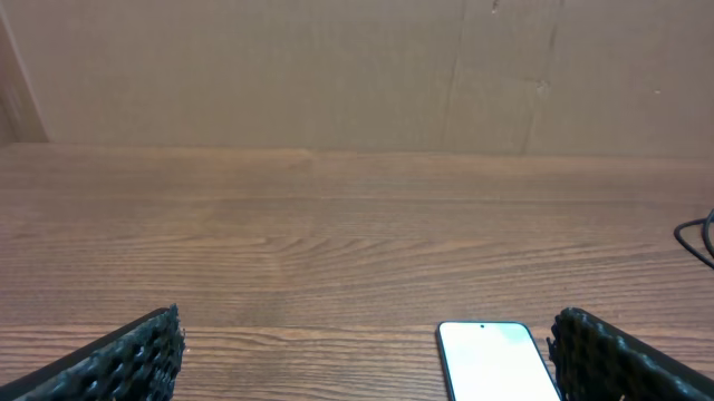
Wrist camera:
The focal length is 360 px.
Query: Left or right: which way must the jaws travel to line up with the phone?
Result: To center on the phone, the arm must translate right.
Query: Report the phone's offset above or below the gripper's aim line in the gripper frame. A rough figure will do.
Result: In end-effector coordinates, the vertical delta from the gripper's pointing axis to the phone is 16 centimeters down.
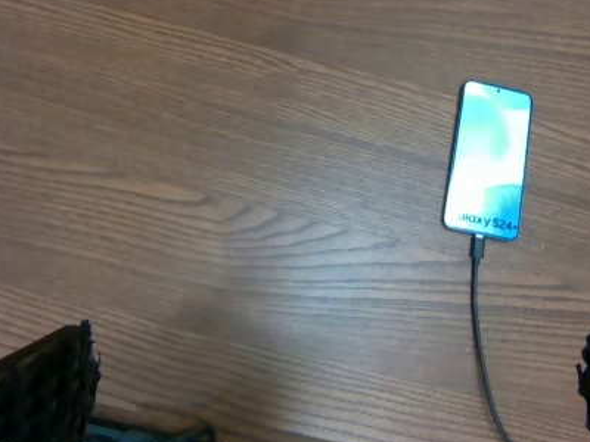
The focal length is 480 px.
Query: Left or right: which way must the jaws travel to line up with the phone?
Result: To center on the phone, the arm must translate right.
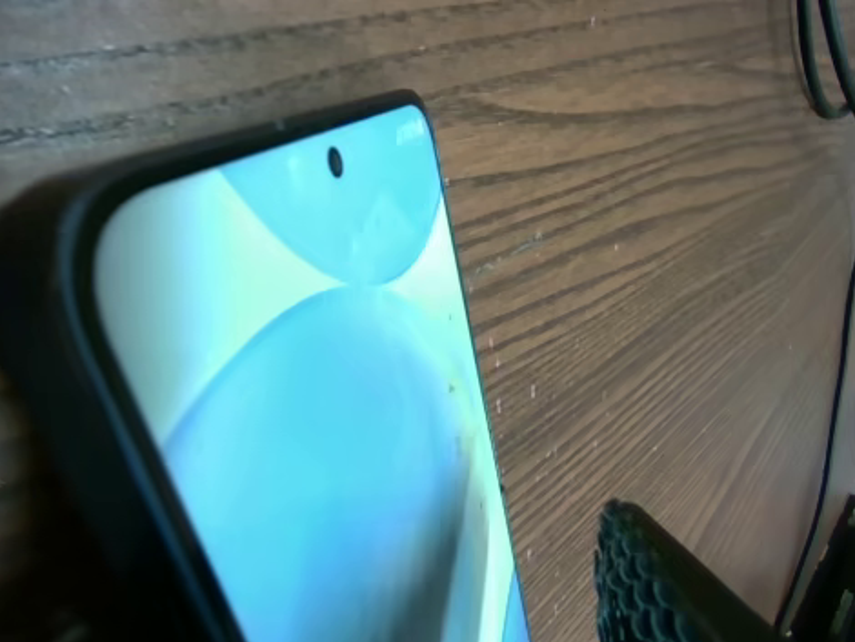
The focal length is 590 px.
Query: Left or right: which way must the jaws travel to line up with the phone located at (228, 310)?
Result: To center on the phone, the arm must translate left.
